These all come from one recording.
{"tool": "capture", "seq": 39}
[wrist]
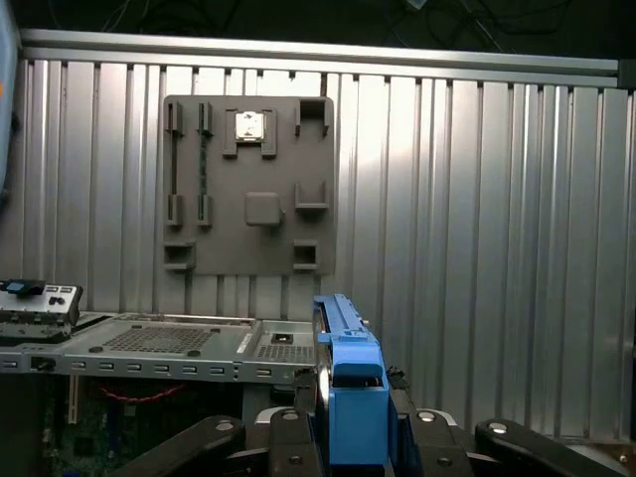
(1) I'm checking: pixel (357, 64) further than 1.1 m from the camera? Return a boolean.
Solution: False
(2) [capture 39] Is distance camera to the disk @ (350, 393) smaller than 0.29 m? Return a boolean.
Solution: True
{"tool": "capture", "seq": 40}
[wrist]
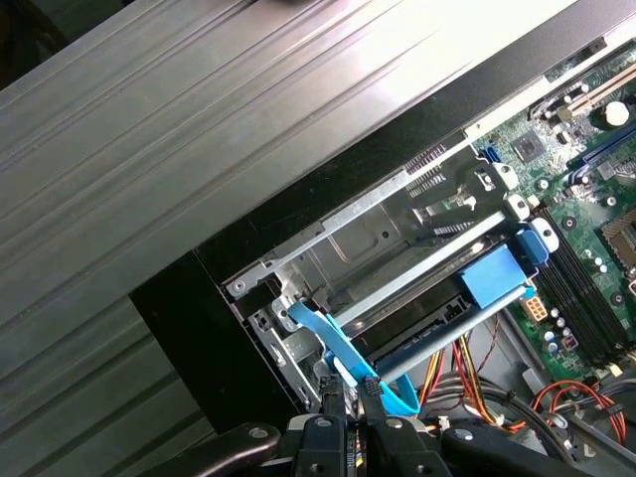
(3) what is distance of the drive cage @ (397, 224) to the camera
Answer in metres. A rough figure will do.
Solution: 0.34
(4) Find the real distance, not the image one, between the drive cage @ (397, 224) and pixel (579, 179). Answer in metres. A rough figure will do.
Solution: 0.15
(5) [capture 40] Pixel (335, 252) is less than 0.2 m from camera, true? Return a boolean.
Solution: False
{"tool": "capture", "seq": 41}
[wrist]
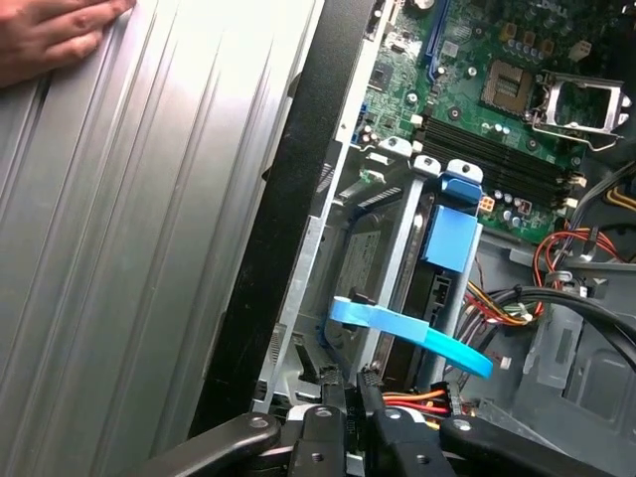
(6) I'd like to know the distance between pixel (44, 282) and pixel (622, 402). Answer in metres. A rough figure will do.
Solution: 0.42
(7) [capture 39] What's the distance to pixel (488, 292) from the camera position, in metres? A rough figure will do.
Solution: 0.50
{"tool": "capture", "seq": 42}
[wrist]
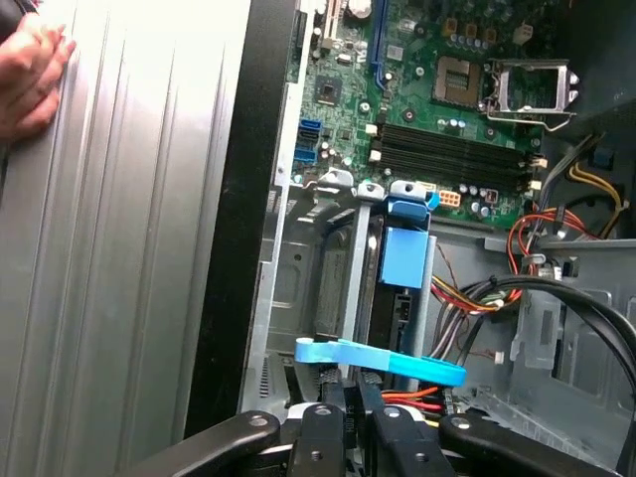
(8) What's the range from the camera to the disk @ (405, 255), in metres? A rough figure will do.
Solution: 0.18
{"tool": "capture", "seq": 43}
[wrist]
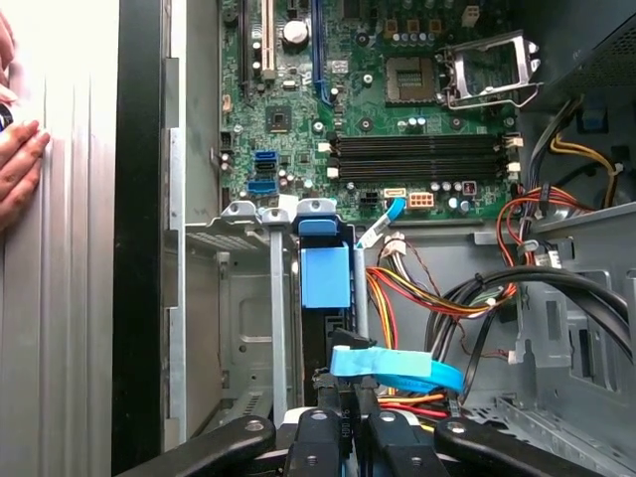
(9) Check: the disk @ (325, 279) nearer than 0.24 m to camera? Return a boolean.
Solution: True
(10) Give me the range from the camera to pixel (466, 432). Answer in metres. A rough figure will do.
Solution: 0.10
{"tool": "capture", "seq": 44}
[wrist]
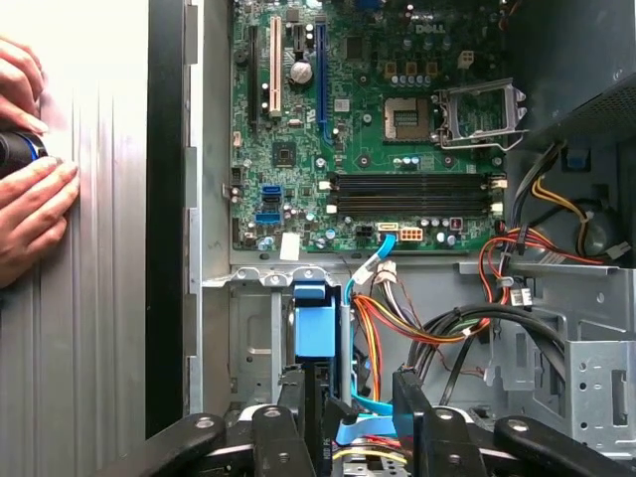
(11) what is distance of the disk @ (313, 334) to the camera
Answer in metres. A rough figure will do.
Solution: 0.21
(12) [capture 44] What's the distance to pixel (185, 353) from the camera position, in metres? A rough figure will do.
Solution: 0.20
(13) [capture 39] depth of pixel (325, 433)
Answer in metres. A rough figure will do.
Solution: 0.13
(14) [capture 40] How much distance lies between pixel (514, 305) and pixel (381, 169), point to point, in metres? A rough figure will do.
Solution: 0.22
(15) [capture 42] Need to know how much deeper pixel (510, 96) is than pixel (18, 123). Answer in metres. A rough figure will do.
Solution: 0.06
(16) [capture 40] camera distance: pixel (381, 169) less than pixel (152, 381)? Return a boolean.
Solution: True
